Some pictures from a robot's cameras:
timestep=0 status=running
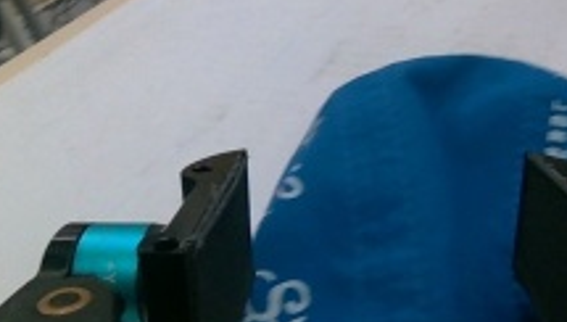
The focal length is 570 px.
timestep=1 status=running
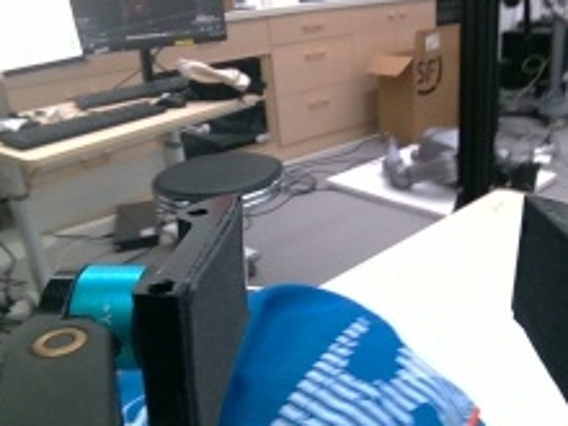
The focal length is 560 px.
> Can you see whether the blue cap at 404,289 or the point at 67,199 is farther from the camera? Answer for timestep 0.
point at 67,199
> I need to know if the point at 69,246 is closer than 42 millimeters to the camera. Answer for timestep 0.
Nope.
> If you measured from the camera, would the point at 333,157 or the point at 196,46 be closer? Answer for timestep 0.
point at 333,157
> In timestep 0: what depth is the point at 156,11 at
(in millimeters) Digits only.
483
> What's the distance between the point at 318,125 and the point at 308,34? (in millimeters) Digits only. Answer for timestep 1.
537
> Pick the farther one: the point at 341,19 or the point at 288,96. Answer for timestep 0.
point at 341,19
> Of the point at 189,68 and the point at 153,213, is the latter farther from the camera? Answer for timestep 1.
Yep.
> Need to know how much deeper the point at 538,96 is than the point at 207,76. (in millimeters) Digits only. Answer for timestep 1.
2117
